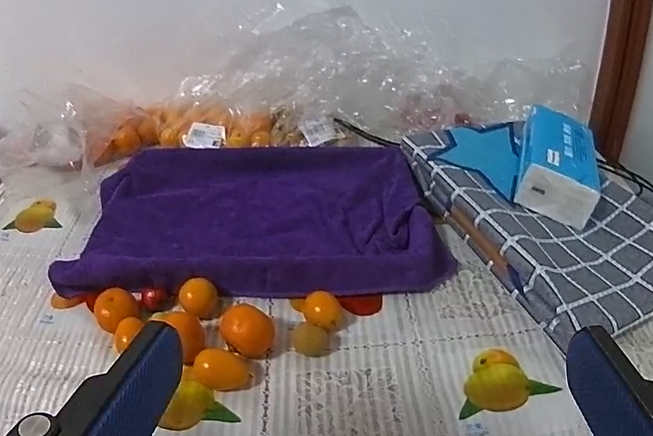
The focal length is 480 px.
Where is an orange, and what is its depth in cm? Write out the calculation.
Position in the image: (246, 329)
Opposite edges: (220, 319), (273, 340)
Size in the image = √((273 − 220)² + (340 − 319)²) = 57 px
Real size ≈ 4.4 cm
Distance = focal length × real size / size in the image = 480 × 4.4 / 57 = 37.1 cm
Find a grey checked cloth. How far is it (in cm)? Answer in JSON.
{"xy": [610, 273], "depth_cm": 43.8}
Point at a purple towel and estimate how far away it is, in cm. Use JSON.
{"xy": [250, 219], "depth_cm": 51.2}
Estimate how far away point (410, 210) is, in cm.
48.9
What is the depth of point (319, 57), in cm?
67.3
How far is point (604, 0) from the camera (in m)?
0.69
